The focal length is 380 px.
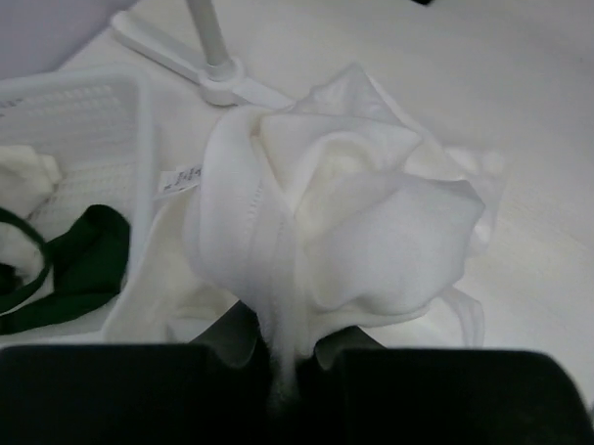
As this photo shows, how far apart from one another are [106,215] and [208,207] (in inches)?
13.06

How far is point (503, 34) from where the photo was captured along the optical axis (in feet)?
1.473

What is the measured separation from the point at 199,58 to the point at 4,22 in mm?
226

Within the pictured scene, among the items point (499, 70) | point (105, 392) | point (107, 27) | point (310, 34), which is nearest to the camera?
point (105, 392)

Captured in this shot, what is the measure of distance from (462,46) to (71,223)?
49.3cm

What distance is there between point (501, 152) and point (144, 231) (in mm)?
359

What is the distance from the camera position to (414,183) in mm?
108

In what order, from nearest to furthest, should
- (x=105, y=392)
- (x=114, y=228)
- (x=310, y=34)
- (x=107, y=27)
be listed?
(x=105, y=392), (x=114, y=228), (x=310, y=34), (x=107, y=27)

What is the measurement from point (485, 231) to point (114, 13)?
1.829ft

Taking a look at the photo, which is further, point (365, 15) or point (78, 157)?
point (365, 15)

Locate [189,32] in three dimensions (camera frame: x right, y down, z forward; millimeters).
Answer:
(-143, -252, 506)

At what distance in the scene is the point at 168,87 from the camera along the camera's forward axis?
0.480 meters

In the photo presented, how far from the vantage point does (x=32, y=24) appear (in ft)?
1.533

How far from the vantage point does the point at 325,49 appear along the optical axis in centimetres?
47.2

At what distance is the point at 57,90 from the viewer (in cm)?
36.6

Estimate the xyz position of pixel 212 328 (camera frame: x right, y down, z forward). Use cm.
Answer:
(-1.9, 2.4, 8.7)

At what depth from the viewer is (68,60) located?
52.3 cm

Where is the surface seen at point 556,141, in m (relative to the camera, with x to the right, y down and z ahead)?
(0.270, -0.084, 0.396)

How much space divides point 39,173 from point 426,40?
0.473 metres

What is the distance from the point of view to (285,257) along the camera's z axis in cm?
9.2

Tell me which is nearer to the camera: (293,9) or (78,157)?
(78,157)

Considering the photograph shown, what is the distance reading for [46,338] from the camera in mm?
339

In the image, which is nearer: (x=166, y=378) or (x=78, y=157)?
(x=166, y=378)
